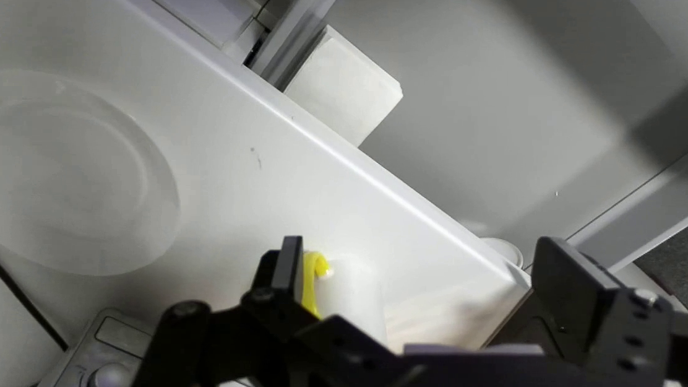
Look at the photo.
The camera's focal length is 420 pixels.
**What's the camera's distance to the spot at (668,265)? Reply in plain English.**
Estimated at 66 inches.

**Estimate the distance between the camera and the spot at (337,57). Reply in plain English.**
18 inches.

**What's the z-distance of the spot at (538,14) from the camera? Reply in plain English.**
About 19 inches from the camera.

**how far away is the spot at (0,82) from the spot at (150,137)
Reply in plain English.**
I'd say 4 inches.

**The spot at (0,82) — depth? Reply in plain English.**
12 inches.

